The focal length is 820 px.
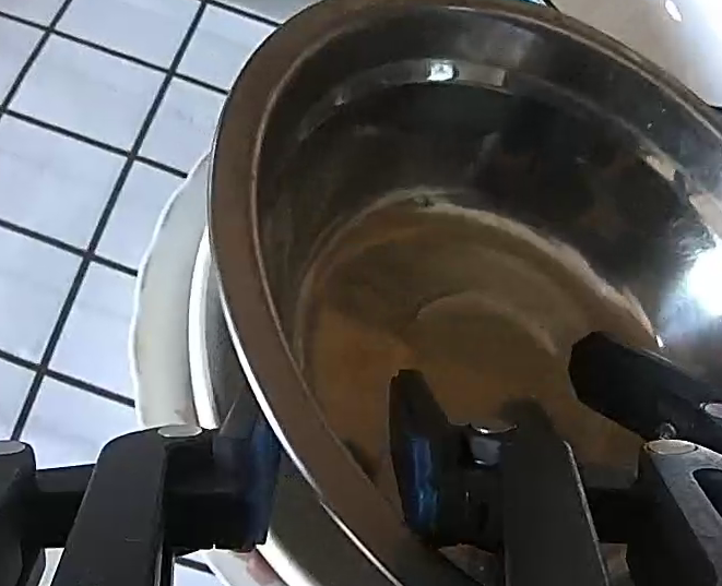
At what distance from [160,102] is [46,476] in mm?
199

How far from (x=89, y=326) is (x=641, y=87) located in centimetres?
16.3

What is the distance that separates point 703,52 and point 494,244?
0.626 ft

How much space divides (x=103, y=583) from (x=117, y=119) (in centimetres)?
21.7

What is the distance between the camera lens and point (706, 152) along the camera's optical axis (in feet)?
0.613

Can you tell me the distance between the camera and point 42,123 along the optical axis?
24.9 centimetres

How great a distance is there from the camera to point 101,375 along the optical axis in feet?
0.730

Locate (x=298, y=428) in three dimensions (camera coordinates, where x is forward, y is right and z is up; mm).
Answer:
(105, -8, -18)

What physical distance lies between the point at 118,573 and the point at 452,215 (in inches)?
5.29

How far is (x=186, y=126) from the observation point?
0.268m

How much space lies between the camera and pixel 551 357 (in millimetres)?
186

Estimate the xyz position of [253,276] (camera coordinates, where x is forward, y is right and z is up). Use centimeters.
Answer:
(11.3, -1.5, 0.2)

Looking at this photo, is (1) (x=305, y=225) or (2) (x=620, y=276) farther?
(2) (x=620, y=276)

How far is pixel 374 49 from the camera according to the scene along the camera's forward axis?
162 mm

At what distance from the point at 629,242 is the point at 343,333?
0.079 meters

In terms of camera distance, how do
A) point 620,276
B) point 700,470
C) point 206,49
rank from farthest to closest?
point 206,49 > point 620,276 > point 700,470

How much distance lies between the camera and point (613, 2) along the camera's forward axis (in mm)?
323

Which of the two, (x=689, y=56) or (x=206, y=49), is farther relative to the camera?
(x=689, y=56)

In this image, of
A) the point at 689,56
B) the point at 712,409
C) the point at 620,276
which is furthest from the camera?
the point at 689,56

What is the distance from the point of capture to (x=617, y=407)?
0.170 metres

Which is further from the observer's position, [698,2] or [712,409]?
[698,2]

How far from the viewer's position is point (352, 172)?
0.174 meters

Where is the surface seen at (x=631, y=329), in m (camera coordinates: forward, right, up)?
(0.195, 0.067, -0.010)
